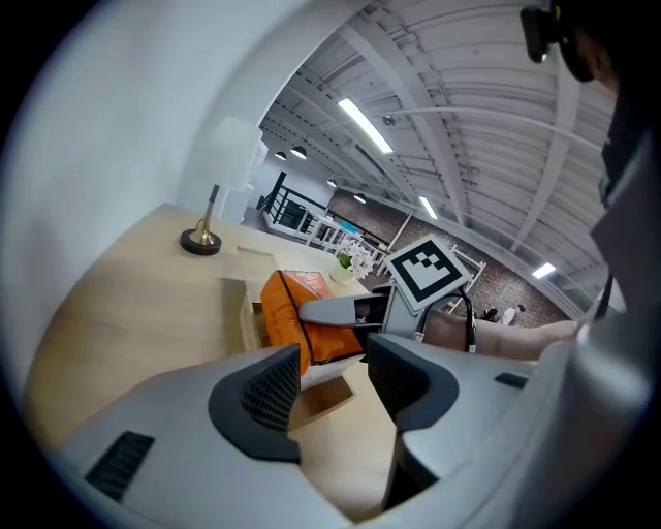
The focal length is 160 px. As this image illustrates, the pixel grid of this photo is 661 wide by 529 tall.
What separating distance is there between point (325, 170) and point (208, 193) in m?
5.507

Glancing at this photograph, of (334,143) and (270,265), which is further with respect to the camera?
(334,143)

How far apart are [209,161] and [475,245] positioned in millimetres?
5701

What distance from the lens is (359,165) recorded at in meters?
4.614

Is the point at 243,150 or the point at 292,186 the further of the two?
the point at 292,186

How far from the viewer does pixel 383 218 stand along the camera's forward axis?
5.261 m

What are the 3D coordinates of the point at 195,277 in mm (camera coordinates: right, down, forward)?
(-330, 35, 305)

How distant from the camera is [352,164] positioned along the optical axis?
456.6cm

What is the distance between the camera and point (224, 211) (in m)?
1.340

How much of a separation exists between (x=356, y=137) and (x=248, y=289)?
153.83 inches

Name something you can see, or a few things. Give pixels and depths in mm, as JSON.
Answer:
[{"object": "pack", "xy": [293, 316], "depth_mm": 179}, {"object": "container", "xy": [248, 305], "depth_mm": 241}]

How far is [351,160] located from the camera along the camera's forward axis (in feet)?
14.657

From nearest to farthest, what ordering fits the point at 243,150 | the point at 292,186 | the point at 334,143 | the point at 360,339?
the point at 360,339
the point at 243,150
the point at 334,143
the point at 292,186

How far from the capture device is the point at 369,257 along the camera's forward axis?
27.94 inches

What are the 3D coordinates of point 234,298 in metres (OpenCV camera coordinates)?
(-0.231, 0.083, 0.330)

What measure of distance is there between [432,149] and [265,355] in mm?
3075

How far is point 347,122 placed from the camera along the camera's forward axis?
8.261 ft

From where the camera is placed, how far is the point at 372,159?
12.312 feet
